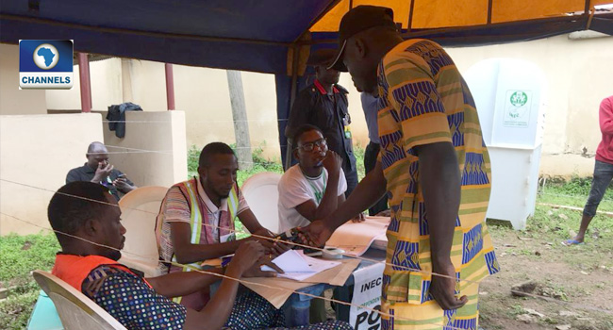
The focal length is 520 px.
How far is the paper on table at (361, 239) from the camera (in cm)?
285.0
